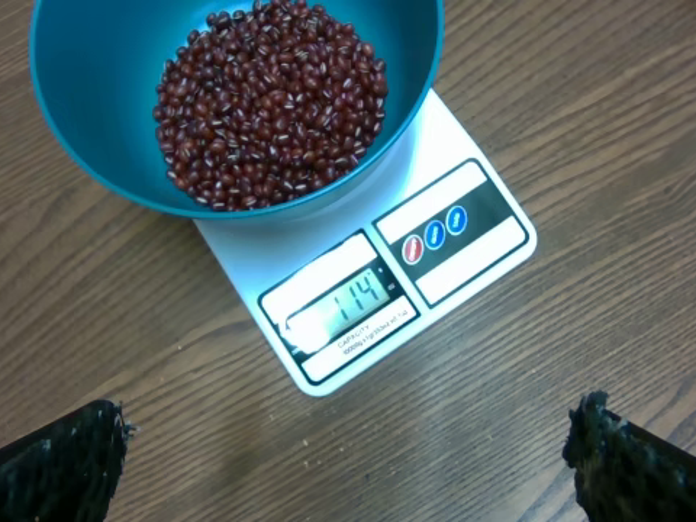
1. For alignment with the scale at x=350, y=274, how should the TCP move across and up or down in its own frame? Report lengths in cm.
0.2 cm to the left, 4.3 cm down.
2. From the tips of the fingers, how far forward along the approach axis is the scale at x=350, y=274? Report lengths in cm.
15.0 cm.
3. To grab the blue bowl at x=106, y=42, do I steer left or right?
Left.
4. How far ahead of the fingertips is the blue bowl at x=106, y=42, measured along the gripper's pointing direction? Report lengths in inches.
6.8 in.
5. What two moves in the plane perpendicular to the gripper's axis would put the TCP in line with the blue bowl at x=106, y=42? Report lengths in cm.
11.7 cm to the left, 6.8 cm up.
